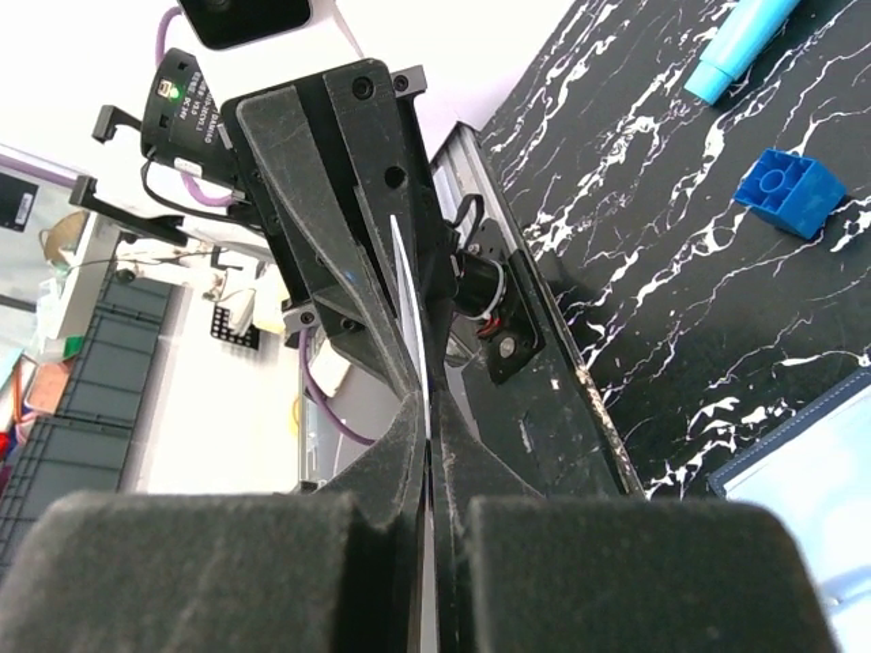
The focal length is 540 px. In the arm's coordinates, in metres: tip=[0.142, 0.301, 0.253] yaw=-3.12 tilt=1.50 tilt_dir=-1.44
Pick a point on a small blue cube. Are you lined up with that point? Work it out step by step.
Small blue cube: at (791, 191)
Spot straight below the gripper: (822, 516)
Gap right in the image ≈ 0.057 m (measured in the arm's xy plane; from this camera angle, the point appears left of the landing spot)
Gap up in the image ≈ 0.152 m
Image right, in the arm's axes = (cos(yaw), sin(yaw)) = (cos(-3.12), sin(-3.12)) = (-1.000, -0.022)
Image up, in the arm's axes = (-sin(yaw), cos(yaw)) = (0.022, -1.000)
Move = gap right × image right + gap up × image up = 0.057 × (-1.000, -0.022) + 0.152 × (0.022, -1.000) = (-0.054, -0.153) m
Goal = tip + move = (0.142, 0.301) + (-0.054, -0.153) = (0.088, 0.148) m
Length of the move = √((-0.054)² + (-0.153)²) = 0.162 m
Lined up (within 0.02 m)? 0.162 ≥ 0.02, so no
